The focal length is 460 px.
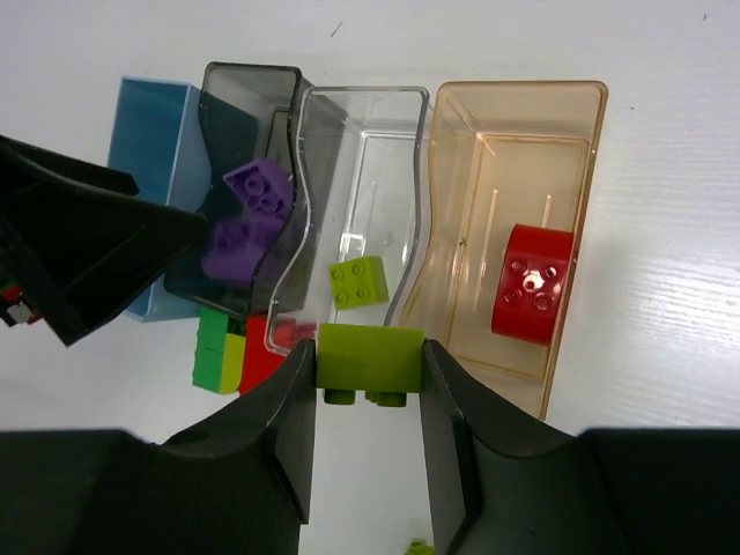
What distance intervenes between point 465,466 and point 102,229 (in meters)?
0.185

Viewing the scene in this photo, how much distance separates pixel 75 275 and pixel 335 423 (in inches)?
7.92

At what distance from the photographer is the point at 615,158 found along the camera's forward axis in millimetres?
254

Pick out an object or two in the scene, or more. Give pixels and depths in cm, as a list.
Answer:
- yellow-green brick (370, 354): 13.4 cm

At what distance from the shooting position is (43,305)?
17.2 cm

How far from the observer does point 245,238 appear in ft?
1.065

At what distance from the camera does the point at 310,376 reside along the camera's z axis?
121 mm

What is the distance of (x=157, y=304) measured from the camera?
31.9 cm

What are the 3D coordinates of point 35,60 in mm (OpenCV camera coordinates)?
(-385, -250, 505)

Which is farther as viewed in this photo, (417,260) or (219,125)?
(219,125)

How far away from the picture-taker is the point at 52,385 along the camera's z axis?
48.5 cm

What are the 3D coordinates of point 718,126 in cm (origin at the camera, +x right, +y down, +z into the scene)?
(17.6, -8.1, 23.3)

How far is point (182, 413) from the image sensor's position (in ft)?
1.306

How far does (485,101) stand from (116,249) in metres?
0.194

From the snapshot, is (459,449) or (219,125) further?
(219,125)

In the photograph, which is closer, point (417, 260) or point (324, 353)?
point (324, 353)

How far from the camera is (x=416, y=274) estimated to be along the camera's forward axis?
0.838 feet

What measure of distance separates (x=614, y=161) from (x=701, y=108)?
47 mm
